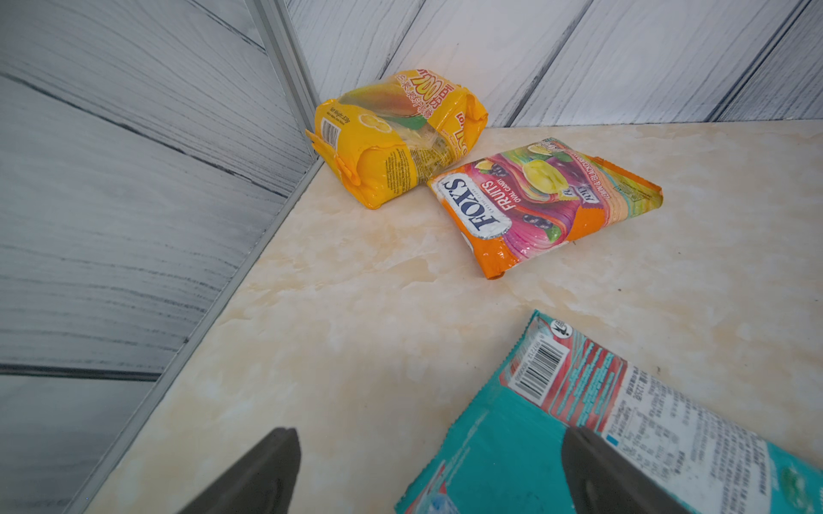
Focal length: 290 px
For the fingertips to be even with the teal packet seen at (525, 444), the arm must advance 2.6 centimetres.
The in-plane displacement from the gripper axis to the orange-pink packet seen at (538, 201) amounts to 9.6 centimetres right and 3.1 centimetres up.
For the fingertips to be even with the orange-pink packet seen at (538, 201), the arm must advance 17.1 centimetres.
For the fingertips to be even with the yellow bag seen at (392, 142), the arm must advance 22.4 centimetres.
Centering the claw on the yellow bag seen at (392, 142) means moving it 2.6 centimetres left and 6.8 centimetres up.
